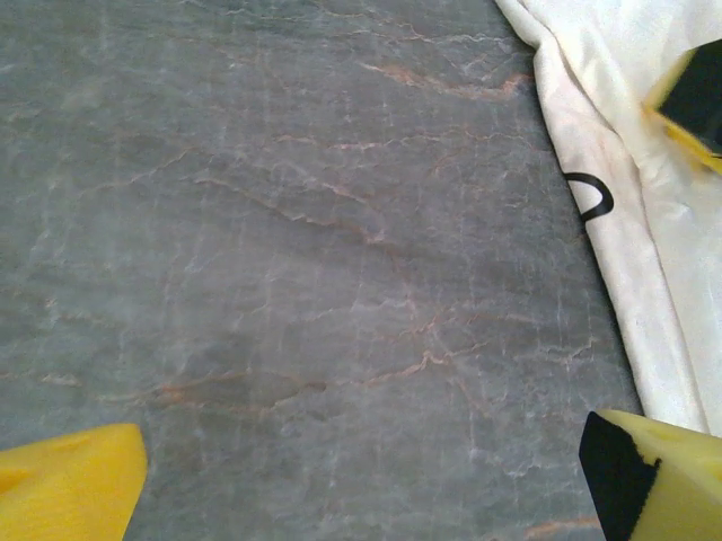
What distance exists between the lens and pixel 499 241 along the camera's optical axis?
0.834ft

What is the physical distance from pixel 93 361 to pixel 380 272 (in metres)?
0.137

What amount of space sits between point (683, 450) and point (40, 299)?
0.219 meters

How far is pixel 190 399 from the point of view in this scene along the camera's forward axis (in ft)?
0.636

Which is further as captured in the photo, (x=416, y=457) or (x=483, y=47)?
(x=483, y=47)

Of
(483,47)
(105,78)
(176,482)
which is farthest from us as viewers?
(483,47)

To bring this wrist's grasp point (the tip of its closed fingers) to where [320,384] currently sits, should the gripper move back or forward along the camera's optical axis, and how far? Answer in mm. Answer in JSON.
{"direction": "forward", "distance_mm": 117}

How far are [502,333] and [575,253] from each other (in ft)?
0.243

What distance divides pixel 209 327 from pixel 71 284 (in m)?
0.060

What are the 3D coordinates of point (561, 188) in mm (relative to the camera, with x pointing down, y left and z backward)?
(-52, -128, -275)

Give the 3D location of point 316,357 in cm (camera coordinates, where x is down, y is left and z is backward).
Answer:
(4.1, 1.9, -21.3)

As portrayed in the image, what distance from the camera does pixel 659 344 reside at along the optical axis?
0.271m

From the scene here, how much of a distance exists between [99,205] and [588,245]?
0.270 meters

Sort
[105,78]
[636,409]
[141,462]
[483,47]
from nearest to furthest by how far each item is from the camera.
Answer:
[141,462]
[105,78]
[636,409]
[483,47]

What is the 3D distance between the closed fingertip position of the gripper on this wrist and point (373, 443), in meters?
0.128

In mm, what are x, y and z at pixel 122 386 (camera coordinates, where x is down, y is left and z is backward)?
(49, 99, -188)

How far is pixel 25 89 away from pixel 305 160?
0.130m

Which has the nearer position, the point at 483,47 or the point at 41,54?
the point at 41,54

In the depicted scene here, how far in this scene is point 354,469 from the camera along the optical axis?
20.7 cm

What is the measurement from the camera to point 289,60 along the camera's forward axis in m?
0.240

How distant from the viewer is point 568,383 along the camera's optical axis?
0.248m

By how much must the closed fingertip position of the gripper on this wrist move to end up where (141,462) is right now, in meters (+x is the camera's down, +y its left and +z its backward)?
(0.006, 0.047, -0.001)

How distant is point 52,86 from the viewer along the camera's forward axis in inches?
8.02

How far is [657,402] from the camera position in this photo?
0.258 m

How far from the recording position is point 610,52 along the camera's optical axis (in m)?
0.284

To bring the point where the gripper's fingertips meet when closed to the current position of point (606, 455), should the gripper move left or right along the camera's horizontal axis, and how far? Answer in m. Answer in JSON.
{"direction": "right", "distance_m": 0.048}

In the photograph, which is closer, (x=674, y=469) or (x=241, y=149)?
(x=674, y=469)
